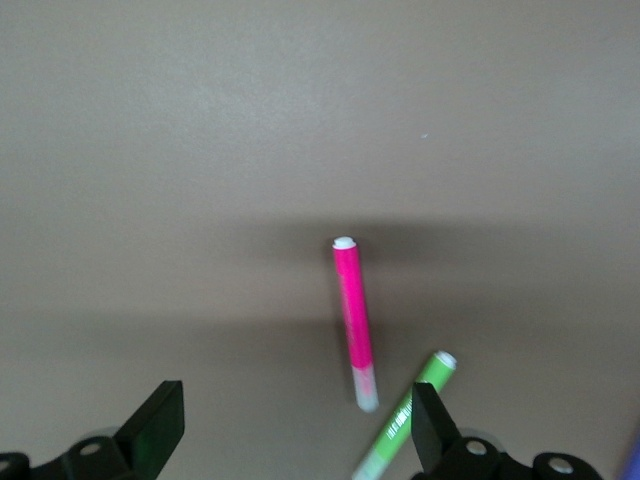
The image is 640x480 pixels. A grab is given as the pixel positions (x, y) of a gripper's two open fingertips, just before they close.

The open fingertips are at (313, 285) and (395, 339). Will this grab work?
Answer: Yes

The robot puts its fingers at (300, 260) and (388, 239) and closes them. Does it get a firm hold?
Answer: No

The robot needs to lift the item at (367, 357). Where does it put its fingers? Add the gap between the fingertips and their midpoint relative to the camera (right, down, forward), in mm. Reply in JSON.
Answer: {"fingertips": [[313, 326], [398, 312]], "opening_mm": 63, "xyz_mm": [24, 55, 284]}

